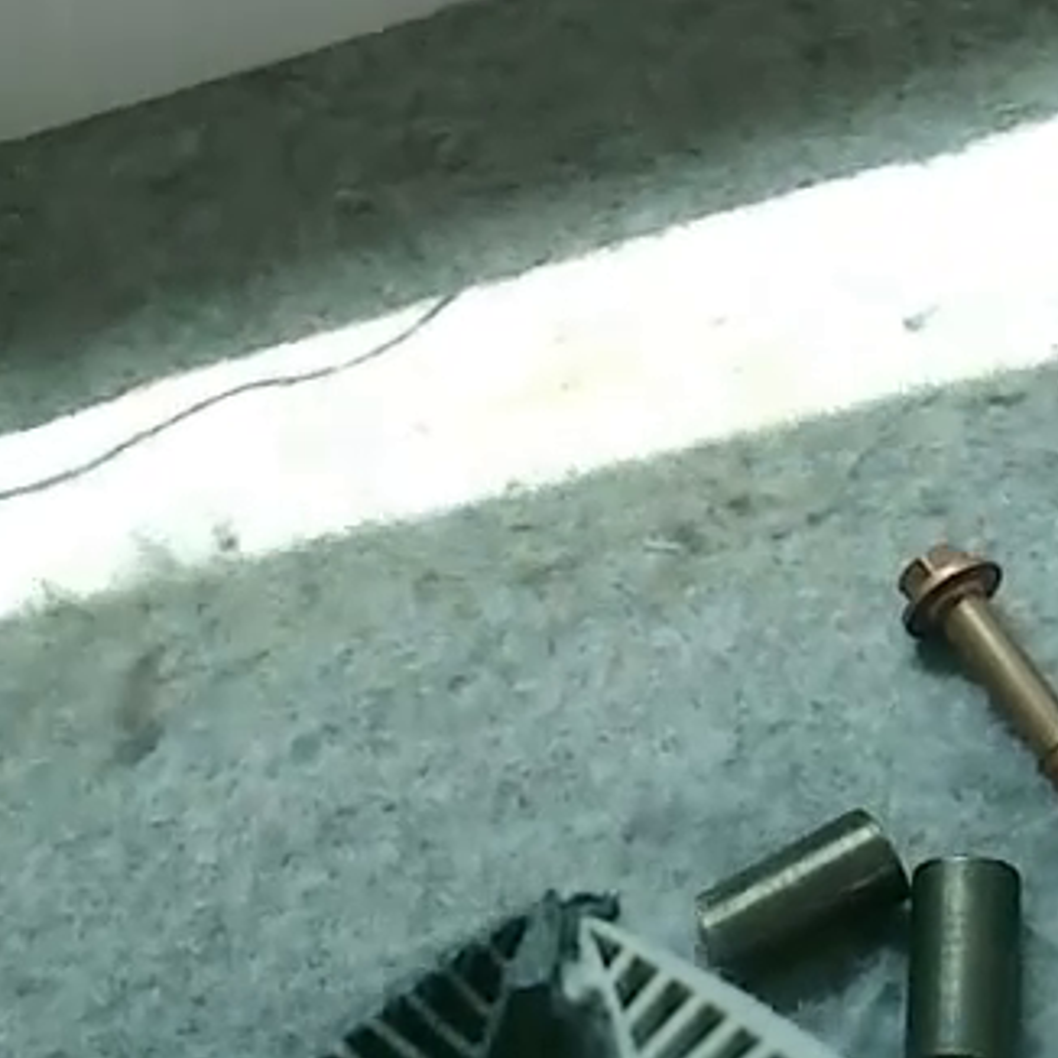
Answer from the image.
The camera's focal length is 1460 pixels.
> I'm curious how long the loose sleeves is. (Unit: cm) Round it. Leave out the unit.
4
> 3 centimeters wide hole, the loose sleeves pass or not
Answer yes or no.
Yes.
